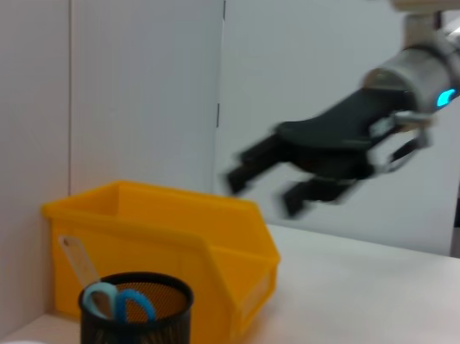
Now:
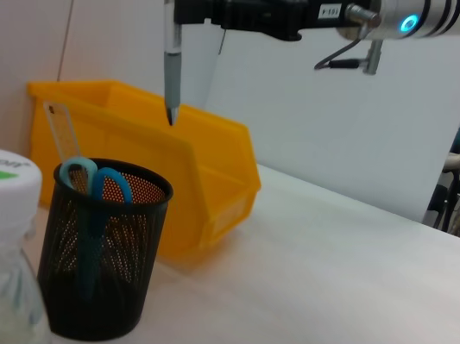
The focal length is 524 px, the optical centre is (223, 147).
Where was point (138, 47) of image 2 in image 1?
[139, 144]
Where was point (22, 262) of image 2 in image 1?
out of view
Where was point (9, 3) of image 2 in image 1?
[12, 140]
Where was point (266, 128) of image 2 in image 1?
[276, 189]
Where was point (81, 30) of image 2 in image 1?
[82, 144]
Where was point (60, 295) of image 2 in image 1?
out of view
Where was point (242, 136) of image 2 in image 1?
[252, 213]
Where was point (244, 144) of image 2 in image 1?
[256, 220]
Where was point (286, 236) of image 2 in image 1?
[316, 301]
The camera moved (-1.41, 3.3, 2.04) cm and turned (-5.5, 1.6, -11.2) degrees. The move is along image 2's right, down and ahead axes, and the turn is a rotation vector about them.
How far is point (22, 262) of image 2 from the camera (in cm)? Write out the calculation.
Same point in image 1: out of view, so can't triangulate
Depth by eye ≈ 16.1 cm
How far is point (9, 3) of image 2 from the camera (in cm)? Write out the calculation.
Same point in image 1: (12, 140)
Lens distortion: small
Corrected for the turn = (12, 140) rotated by (5.5, -1.6, 11.2) degrees = (3, 46)
Disparity in y = 46 − 3 = 43 px
Pixels from centre = 46 − 147 = -101 px
Depth = (focal length × move down − pixels from centre × move ahead) ÷ disparity = (524 × 3.3 − (-101) × 2.04) ÷ 43 = (1729.2 − (-206.04)) ÷ 43 = 1935.24 ÷ 43 = 45.0 cm
